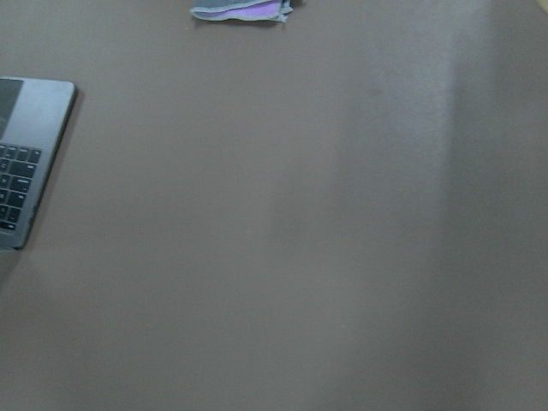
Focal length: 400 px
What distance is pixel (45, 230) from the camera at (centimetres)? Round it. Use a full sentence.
Measured from the camera, pixel (45, 230) is 46 cm away.
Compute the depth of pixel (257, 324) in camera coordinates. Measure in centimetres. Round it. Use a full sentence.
The distance between the lens and pixel (257, 324) is 36 cm.
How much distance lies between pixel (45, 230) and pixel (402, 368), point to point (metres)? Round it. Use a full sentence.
Going straight from pixel (45, 230) to pixel (402, 368) covers 0.41 m.
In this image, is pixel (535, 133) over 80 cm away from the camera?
no
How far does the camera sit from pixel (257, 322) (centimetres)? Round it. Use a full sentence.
Pixel (257, 322) sits 36 cm from the camera.
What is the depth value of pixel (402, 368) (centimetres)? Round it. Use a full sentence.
The z-distance from the camera to pixel (402, 368) is 32 cm.
